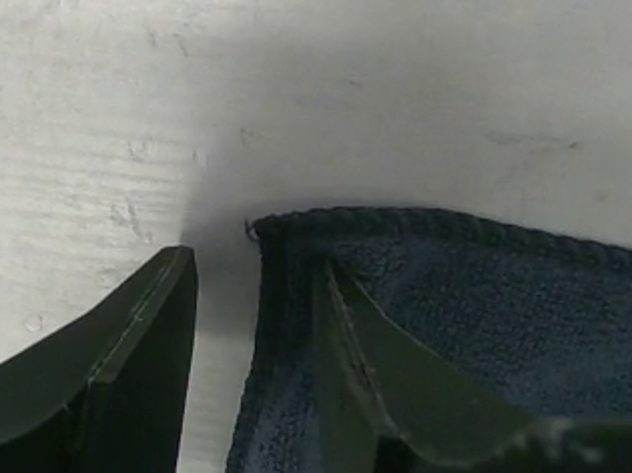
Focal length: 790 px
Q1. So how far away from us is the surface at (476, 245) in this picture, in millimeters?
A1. 150 mm.

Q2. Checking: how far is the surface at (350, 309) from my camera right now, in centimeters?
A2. 11.3 cm.

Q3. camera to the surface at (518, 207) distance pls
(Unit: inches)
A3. 5.7 in.

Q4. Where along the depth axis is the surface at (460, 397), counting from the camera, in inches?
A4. 3.3 in.

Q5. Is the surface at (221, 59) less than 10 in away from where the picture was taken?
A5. Yes.

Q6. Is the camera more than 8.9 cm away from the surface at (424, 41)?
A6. Yes.

